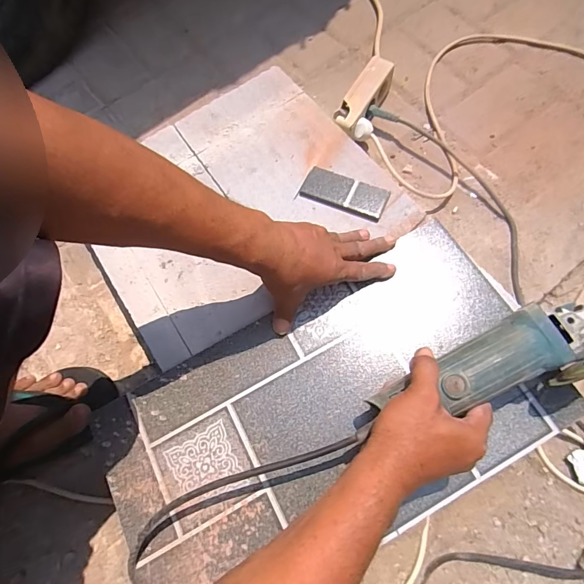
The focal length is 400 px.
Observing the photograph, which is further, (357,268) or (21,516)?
(21,516)

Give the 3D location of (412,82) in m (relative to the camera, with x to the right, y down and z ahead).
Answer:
(0.222, -0.387, 0.725)

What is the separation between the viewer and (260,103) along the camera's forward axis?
0.628 m

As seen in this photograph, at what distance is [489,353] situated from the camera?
37.9 cm

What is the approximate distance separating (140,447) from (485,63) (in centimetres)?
85.7

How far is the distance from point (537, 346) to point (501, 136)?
0.461 meters

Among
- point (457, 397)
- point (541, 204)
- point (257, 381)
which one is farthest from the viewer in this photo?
point (541, 204)

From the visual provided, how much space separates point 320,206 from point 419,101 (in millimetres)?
334

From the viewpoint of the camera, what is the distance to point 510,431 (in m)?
0.425

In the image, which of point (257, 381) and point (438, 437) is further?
point (257, 381)

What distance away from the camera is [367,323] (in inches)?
18.95

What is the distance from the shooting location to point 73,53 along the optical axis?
79.7 cm

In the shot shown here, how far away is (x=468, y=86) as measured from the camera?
0.723 metres

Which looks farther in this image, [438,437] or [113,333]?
[113,333]

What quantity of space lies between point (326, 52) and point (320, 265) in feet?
1.828

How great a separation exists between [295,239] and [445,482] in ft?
0.980

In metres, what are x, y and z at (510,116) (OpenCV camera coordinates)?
(0.384, -0.309, 0.690)

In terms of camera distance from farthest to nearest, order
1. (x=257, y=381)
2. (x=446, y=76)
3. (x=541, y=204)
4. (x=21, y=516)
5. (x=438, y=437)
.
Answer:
1. (x=446, y=76)
2. (x=541, y=204)
3. (x=21, y=516)
4. (x=257, y=381)
5. (x=438, y=437)

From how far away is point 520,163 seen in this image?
0.655m

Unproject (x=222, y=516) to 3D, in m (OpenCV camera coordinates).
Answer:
(-0.073, 0.237, 0.421)

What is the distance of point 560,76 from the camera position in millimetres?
712

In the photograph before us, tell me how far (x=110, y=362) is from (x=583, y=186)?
0.775 metres

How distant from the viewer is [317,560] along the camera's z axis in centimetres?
27.2
